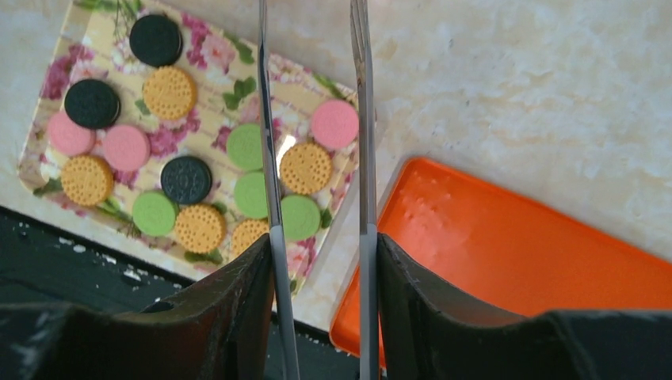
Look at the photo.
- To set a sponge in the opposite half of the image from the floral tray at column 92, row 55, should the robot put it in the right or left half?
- right
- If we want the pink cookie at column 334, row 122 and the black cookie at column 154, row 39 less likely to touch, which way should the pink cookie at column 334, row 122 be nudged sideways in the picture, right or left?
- right
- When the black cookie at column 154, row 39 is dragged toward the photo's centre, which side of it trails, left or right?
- left
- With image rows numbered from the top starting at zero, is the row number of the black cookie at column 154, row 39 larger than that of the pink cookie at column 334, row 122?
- no
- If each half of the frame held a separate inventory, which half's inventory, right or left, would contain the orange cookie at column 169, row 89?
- left
